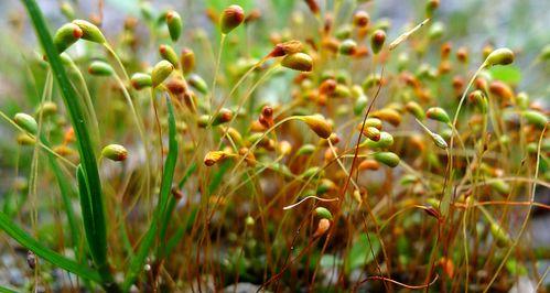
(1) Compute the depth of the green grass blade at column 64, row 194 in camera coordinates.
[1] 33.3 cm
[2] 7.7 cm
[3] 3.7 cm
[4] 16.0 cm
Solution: 2
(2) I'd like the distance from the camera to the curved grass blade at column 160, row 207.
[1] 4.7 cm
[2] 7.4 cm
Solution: 2
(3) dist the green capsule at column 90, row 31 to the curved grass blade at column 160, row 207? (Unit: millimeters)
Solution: 15 mm
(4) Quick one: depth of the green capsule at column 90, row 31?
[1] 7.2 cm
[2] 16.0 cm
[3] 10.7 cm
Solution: 1
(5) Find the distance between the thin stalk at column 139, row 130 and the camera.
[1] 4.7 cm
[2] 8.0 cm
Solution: 2
